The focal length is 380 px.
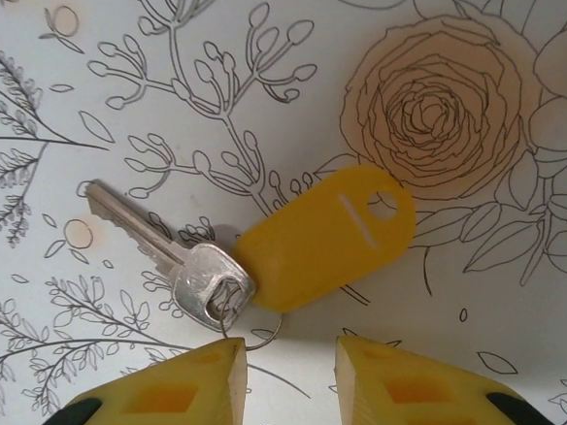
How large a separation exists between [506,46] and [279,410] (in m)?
0.105

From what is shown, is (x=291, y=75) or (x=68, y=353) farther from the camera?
(x=68, y=353)

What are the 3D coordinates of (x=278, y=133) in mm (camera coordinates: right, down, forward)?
(-1, -18, 87)

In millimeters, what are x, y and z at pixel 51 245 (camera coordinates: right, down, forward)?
(-67, 10, 109)

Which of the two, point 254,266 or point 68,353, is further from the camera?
point 68,353

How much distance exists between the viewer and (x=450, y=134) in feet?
0.262

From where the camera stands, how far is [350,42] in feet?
0.260

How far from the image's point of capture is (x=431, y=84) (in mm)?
78

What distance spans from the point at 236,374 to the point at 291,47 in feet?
0.234

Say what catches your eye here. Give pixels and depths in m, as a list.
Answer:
- yellow tag (327, 234): 0.089 m
- silver key (182, 258): 0.101 m

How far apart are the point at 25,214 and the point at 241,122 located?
0.232ft

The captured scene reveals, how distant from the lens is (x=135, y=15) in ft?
0.286

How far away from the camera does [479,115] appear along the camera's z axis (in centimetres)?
7.8

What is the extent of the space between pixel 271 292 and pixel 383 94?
0.177ft

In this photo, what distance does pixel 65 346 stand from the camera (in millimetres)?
118

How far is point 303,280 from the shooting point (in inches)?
3.66

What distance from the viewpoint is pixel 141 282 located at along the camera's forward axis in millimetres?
106

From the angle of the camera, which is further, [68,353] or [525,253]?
[68,353]
